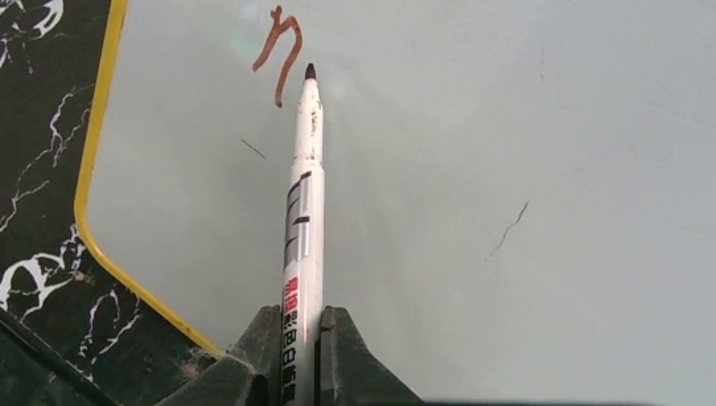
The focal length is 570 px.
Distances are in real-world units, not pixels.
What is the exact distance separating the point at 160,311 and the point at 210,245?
6.2cm

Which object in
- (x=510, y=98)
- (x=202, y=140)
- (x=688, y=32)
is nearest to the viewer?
(x=688, y=32)

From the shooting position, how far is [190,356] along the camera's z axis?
280 millimetres

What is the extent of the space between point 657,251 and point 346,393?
11.1 cm

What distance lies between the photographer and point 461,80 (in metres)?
0.159

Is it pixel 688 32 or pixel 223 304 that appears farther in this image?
pixel 223 304

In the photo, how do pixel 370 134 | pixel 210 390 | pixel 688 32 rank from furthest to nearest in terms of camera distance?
1. pixel 370 134
2. pixel 688 32
3. pixel 210 390

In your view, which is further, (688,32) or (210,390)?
(688,32)

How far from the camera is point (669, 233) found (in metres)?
0.154

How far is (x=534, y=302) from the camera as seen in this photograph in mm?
177

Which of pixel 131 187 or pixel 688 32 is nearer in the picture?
pixel 688 32

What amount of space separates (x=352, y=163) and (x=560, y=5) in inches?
2.89

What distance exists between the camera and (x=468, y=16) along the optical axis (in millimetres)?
151

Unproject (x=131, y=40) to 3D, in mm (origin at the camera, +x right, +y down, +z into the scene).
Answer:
(-79, -56, 202)

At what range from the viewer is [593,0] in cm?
13.9

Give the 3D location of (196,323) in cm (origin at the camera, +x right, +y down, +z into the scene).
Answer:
(-7.5, 5.5, 25.7)

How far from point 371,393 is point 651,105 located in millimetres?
106

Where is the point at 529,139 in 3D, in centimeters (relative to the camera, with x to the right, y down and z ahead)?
(4.6, -1.7, 15.9)

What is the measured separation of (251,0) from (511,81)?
0.079 m

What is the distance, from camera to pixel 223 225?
0.220 meters

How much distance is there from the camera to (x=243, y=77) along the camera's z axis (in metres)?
0.187

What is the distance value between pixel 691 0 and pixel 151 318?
25.6 centimetres

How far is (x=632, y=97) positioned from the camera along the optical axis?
5.73 inches
